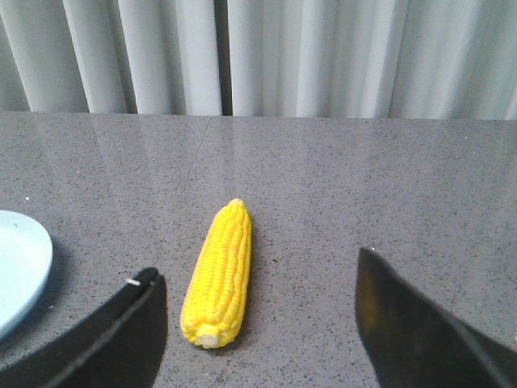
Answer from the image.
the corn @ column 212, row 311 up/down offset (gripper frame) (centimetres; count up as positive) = -13
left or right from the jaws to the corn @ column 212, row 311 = left
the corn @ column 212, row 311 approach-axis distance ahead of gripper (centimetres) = 15
